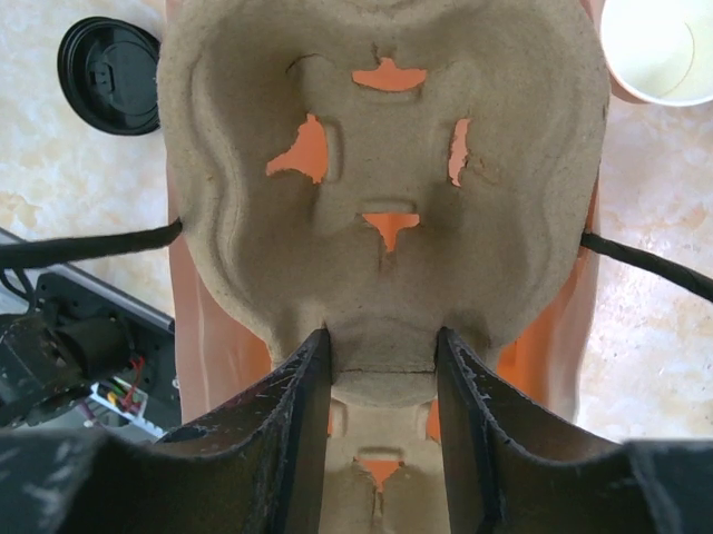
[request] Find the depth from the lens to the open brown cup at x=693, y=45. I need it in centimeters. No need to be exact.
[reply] 31 cm
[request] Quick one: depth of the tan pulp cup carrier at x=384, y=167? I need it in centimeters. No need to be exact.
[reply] 15 cm
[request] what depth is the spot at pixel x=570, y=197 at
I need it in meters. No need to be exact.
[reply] 0.11 m
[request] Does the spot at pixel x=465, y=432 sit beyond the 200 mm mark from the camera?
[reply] no
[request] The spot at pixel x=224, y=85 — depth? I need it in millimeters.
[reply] 113 mm
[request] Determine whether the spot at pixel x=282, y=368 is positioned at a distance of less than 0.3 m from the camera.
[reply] yes
